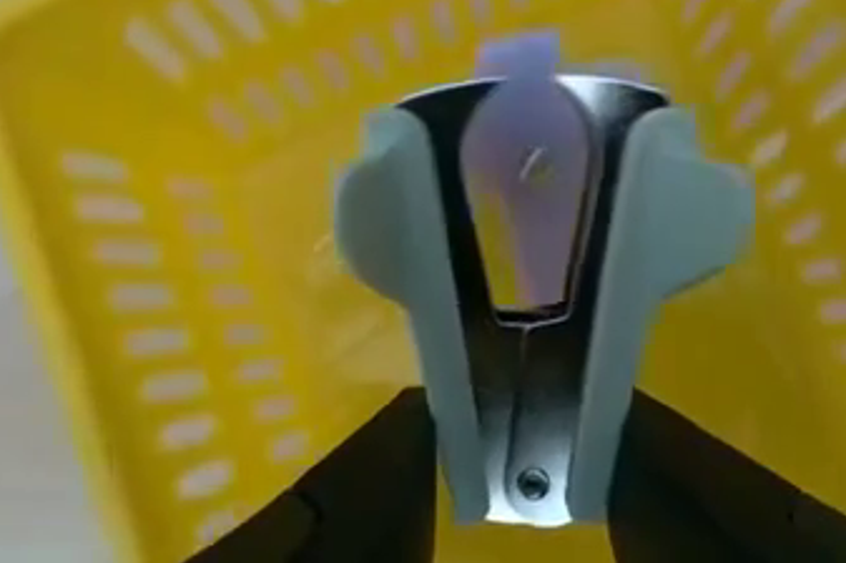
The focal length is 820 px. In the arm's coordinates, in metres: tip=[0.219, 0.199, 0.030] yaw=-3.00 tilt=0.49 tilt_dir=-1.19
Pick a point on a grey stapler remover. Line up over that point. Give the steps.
Grey stapler remover: pixel (440, 300)
Spot straight below the gripper: (516, 424)
Gap right in the picture ≈ -0.008 m
Gap up in the picture ≈ 0.015 m
Picture right, in the arm's axes = (cos(yaw), sin(yaw)) = (cos(-3.00), sin(-3.00)) = (-0.990, -0.141)
Picture up, in the arm's axes = (-sin(yaw), cos(yaw)) = (0.141, -0.990)
Move = gap right × picture right + gap up × picture up = -0.008 × (-0.990, -0.141) + 0.015 × (0.141, -0.990) = (0.010, -0.014) m
Target = tip + move = (0.219, 0.199) + (0.010, -0.014) = (0.229, 0.185) m
Distance to move = √(0.010² + (-0.014)²) = 0.017 m
Lined up to begin with (within 0.02 m)? 0.017 < 0.02, so yes
